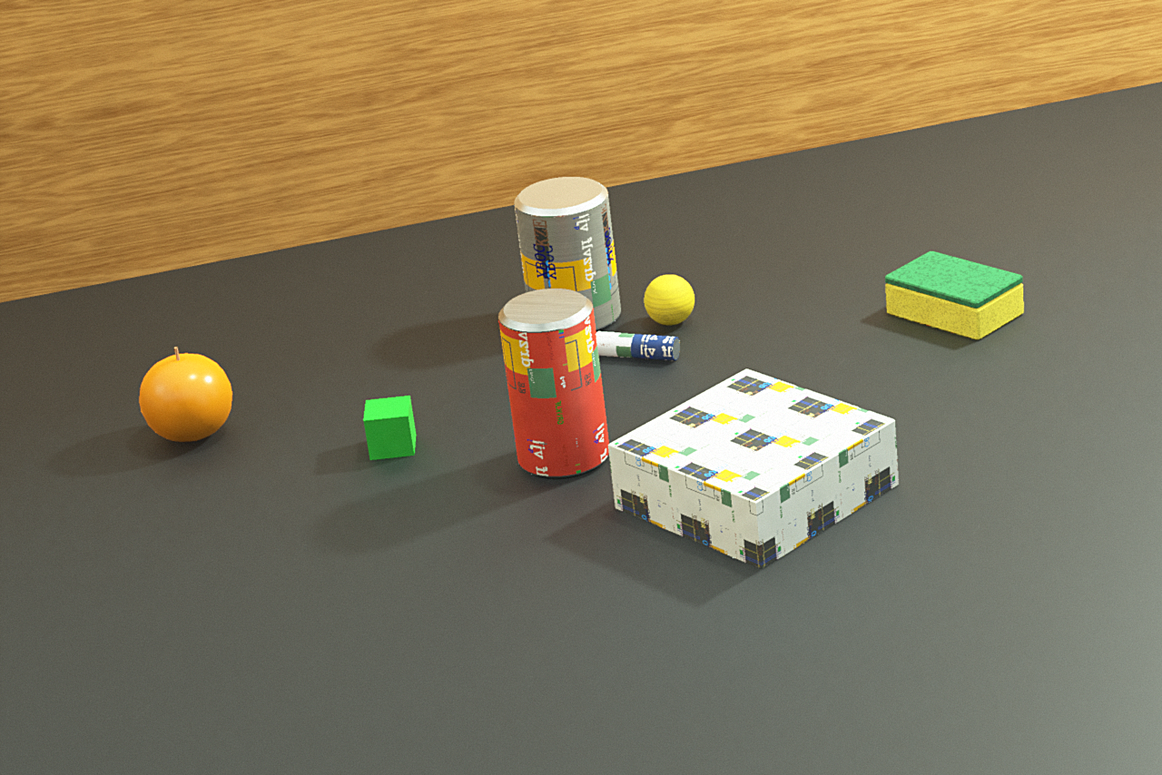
> Work out how far the can @ (554,383) is from the camera's viewpoint.
A) 0.90 meters B) 1.70 meters
B
> I'm trying to tell which is farther from the camera, the sponge @ (954,295) or the box @ (754,466).
A) the box B) the sponge
B
> Could you check which is nearer to the camera, pixel (777,452) or the battery @ (638,346)?
A) pixel (777,452) B) the battery @ (638,346)
A
> What distance separates pixel (858,415) from the camera?
A) 1.02 meters B) 1.66 meters
B
> Could you estimate how far pixel (698,330) is from the camera?
A) 0.21 meters B) 1.93 meters C) 0.92 meters D) 0.44 meters
B
